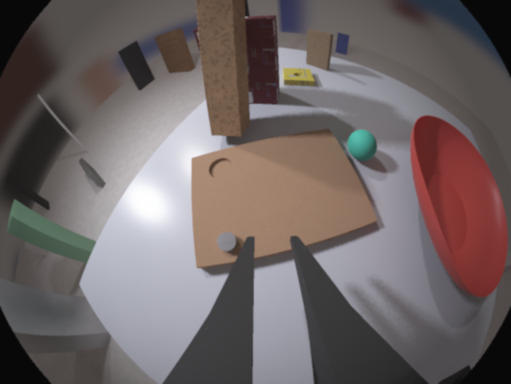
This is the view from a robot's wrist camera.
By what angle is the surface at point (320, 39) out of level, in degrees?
90
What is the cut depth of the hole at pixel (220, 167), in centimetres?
0.4
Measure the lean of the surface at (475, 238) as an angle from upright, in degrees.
59
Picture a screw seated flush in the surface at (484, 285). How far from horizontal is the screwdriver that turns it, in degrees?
34
